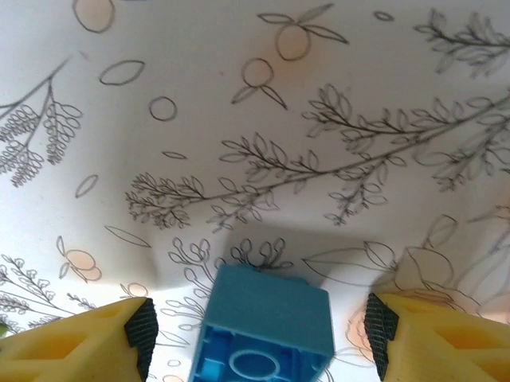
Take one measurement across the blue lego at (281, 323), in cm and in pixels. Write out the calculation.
Physical size: about 3.1 cm
Edges: (202, 323), (331, 323)
Size in pixels = 331 - 202 = 129 px
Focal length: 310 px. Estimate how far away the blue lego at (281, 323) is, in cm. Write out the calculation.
Distance from the camera = focal length * physical size / size in pixels = 310 * 3.1 / 129 = 7.4 cm
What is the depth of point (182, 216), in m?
0.085
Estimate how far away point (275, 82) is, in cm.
6.5
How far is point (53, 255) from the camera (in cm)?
9.9
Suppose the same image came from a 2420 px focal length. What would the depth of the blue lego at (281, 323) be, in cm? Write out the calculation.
Distance from the camera = focal length * physical size / size in pixels = 2420 * 3.1 / 129 = 58.2 cm
